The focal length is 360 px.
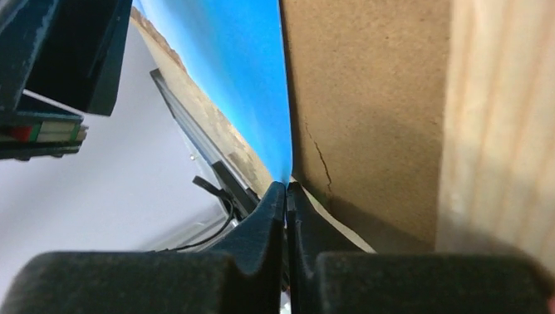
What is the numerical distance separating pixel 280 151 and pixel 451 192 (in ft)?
0.269

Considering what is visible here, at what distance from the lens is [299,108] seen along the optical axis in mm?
110

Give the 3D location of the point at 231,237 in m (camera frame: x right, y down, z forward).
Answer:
(-0.011, 0.020, 0.089)

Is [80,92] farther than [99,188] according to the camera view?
No

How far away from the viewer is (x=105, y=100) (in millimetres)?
155

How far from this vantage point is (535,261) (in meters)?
0.056

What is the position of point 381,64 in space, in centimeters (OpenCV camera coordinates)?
(1.9, -1.7, 6.5)

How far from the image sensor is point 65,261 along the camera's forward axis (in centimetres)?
3.5

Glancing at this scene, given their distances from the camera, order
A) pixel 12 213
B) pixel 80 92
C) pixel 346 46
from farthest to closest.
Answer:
pixel 12 213 > pixel 80 92 > pixel 346 46

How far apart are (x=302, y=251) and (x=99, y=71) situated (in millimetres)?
115

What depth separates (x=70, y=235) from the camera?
0.538m

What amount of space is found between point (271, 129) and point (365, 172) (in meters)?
0.053

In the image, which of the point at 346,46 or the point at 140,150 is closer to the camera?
the point at 346,46

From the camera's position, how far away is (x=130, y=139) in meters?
0.516

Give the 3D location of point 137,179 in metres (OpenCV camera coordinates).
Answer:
(-0.212, 0.033, 0.555)

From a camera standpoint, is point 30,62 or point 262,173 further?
point 262,173

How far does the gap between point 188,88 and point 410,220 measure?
0.260 meters

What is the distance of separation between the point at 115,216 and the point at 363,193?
1.787 feet

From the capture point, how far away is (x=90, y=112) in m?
0.149

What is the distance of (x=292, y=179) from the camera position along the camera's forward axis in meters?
0.147

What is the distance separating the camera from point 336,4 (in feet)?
0.219

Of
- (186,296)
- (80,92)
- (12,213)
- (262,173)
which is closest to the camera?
(186,296)

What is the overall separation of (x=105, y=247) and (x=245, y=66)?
0.553 m
